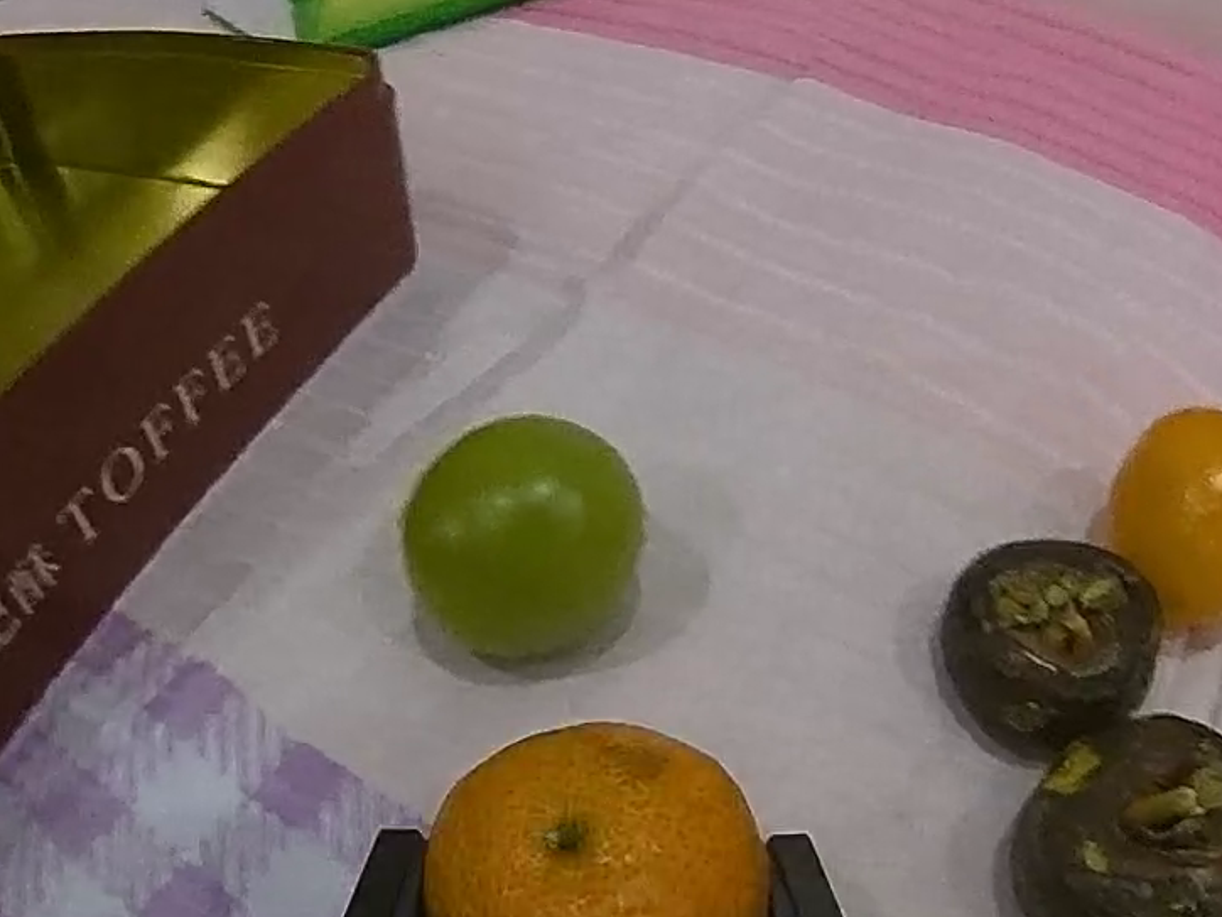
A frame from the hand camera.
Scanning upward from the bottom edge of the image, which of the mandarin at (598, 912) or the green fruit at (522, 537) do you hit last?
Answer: the green fruit
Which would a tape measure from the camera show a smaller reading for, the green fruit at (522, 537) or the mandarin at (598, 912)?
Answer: the mandarin
